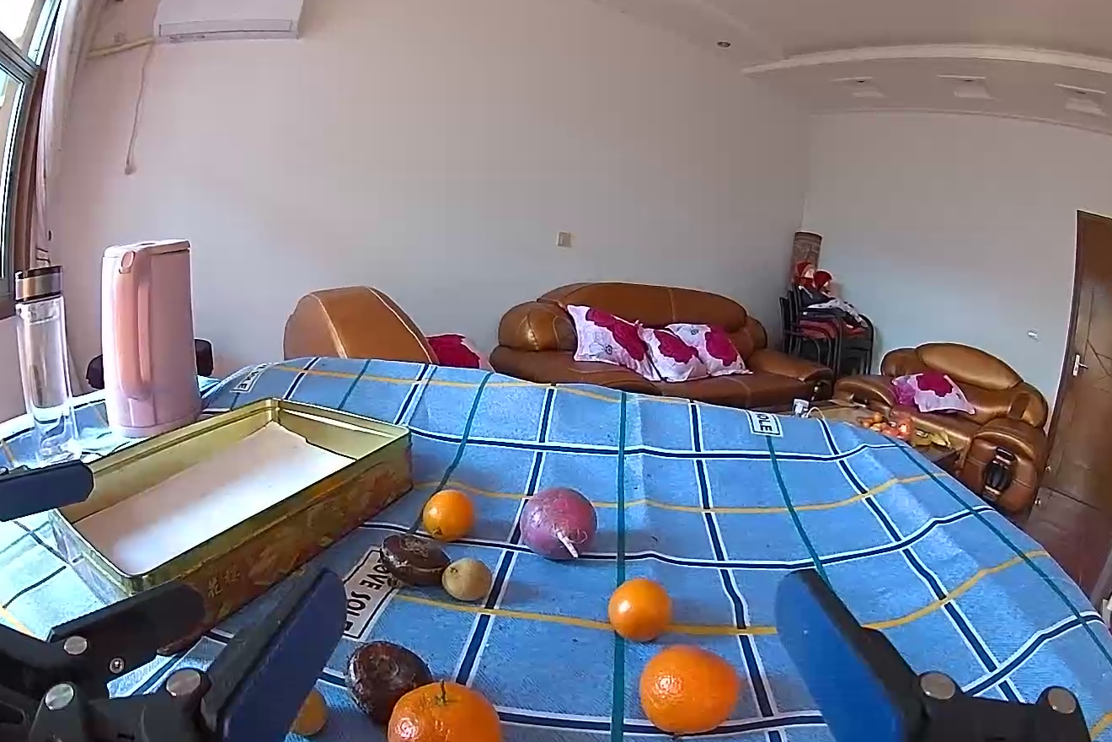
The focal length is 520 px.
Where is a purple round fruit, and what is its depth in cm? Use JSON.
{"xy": [558, 523], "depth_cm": 33.1}
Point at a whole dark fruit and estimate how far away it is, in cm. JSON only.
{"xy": [386, 677], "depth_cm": 20.0}
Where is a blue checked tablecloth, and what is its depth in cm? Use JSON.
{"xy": [849, 534], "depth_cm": 36.7}
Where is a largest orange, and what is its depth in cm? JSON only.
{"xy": [445, 733], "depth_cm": 16.4}
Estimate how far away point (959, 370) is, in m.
2.76
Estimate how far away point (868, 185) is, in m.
3.48
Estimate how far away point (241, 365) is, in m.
2.23
